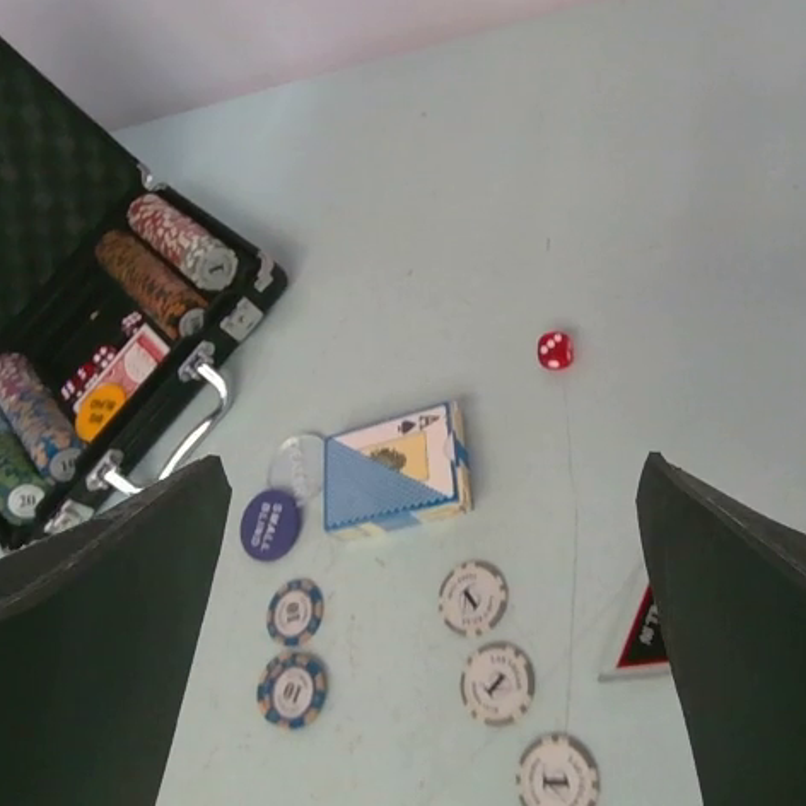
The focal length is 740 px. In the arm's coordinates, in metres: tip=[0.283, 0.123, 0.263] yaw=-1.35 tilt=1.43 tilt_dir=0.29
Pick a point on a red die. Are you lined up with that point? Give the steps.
Red die: pixel (554, 345)
Spot straight below the gripper: (666, 672)
Offset right in the picture ~ -0.034 m
Offset up in the picture ~ 0.186 m
Picture right, in the arm's axes = (cos(yaw), sin(yaw)) = (cos(-1.35), sin(-1.35)) = (0.219, -0.976)
Picture up, in the arm's axes = (-sin(yaw), cos(yaw)) = (0.976, 0.219)
Move = offset right * picture right + offset up * picture up = -0.034 * (0.219, -0.976) + 0.186 * (0.976, 0.219) = (0.174, 0.074) m
Target = tip + move = (0.283, 0.123) + (0.174, 0.074) = (0.457, 0.197) m
Distance to move = sqrt(0.174**2 + 0.074**2) = 0.189 m
Lined up (within 0.02 m)? 0.189 >= 0.02, so no
